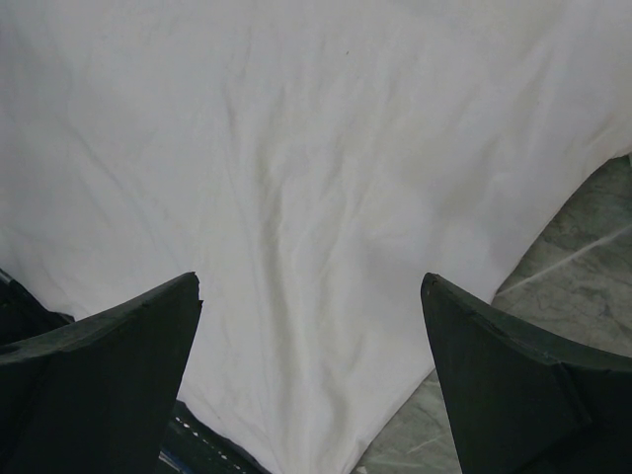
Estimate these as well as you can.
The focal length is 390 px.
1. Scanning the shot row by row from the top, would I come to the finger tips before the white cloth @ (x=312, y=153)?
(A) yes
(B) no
B
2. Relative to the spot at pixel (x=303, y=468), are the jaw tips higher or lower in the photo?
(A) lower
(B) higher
B
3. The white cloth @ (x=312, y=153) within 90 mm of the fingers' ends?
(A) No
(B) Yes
A
